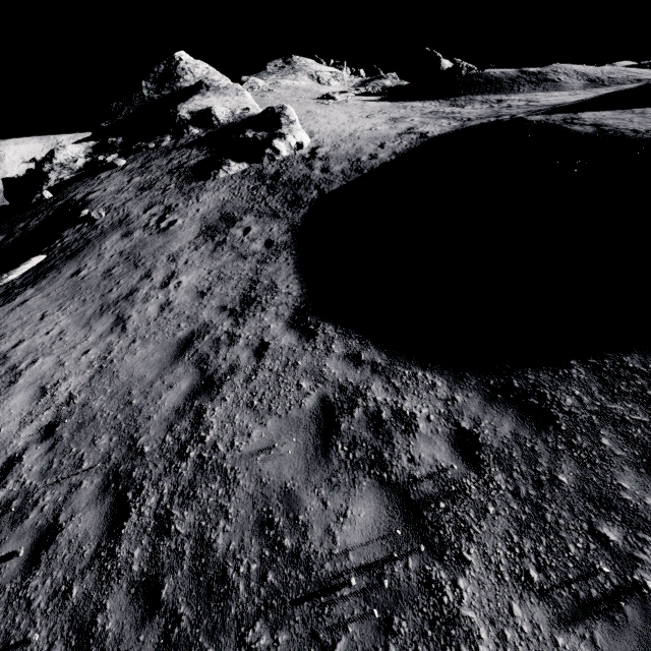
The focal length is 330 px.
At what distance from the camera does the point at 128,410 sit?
19.7 feet

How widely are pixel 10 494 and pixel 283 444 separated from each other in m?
4.48

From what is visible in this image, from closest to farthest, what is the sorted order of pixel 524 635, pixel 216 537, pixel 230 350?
1. pixel 524 635
2. pixel 216 537
3. pixel 230 350

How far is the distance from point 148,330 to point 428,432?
23.2 feet

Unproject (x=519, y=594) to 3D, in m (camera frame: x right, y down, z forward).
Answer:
(1.80, 2.50, 3.02)

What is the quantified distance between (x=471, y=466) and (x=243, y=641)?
10.1 ft

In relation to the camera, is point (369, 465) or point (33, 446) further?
point (33, 446)

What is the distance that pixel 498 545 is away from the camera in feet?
11.0

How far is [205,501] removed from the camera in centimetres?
436

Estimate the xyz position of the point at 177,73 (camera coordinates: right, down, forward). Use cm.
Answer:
(-1864, -3171, 4100)

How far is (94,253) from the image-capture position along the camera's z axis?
13.4 meters

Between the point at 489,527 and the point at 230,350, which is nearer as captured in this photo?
the point at 489,527

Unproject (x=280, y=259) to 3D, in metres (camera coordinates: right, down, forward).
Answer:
(-1.41, -2.04, 10.12)

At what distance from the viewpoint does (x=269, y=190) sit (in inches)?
633

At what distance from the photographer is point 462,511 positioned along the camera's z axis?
3654 millimetres

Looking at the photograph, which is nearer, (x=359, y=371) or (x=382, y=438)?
(x=382, y=438)

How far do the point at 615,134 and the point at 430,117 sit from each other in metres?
18.6

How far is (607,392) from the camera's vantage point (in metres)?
4.29

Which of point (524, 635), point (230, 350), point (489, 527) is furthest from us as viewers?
point (230, 350)

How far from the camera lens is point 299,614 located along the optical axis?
3.26 metres

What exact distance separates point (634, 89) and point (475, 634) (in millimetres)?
19938

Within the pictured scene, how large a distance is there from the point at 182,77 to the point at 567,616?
5456cm

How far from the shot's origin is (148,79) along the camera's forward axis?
1631 inches
